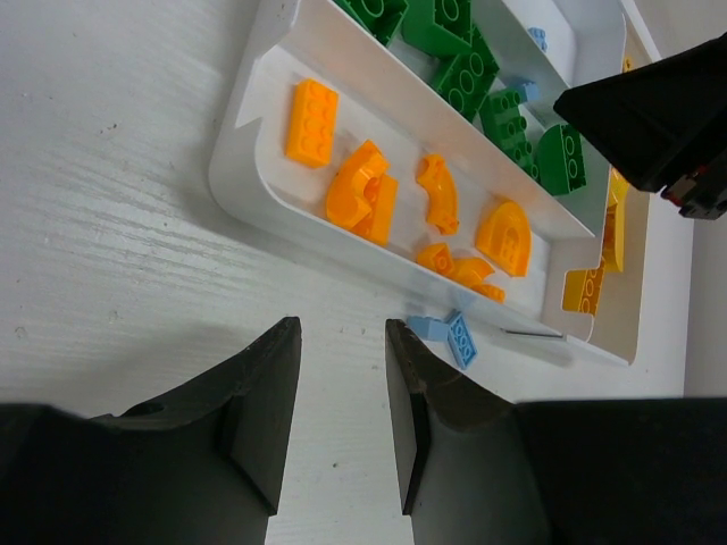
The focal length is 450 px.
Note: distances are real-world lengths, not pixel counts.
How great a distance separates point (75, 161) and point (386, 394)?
0.541ft

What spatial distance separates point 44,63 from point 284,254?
9.8 cm

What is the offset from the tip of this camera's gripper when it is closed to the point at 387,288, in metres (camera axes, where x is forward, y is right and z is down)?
(0.075, 0.017, -0.011)

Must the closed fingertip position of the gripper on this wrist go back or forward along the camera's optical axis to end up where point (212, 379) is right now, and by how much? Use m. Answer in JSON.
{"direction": "back", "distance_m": 0.058}

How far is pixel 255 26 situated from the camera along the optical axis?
17.0cm

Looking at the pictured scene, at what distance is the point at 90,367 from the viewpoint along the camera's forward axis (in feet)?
0.454

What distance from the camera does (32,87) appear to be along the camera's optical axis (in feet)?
0.421

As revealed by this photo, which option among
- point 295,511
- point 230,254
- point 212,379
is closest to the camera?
point 212,379

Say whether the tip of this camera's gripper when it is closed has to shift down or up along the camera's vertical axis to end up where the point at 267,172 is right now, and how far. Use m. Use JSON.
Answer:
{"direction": "up", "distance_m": 0.059}

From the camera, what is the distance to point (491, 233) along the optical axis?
10.63 inches

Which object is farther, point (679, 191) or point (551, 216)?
point (551, 216)

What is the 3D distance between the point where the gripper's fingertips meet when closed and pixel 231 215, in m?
0.064

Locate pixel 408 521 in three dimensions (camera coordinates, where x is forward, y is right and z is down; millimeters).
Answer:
(91, 9, 50)

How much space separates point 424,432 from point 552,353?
1.024ft

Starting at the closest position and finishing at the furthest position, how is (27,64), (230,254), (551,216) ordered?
(27,64) → (230,254) → (551,216)

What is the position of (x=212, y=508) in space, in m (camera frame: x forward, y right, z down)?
(0.066, -0.023, 0.034)

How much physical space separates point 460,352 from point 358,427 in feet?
0.272

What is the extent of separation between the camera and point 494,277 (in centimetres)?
28.5

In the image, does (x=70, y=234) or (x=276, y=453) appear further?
(x=70, y=234)

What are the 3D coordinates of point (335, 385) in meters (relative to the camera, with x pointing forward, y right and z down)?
(0.204, -0.014, 0.049)

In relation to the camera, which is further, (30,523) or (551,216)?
(551,216)

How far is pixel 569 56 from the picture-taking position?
1.179 ft

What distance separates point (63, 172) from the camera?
0.437ft

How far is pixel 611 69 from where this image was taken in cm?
34.4

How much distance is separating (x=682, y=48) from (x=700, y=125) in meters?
0.527

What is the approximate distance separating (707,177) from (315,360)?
18.4cm

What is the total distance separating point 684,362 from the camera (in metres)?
0.642
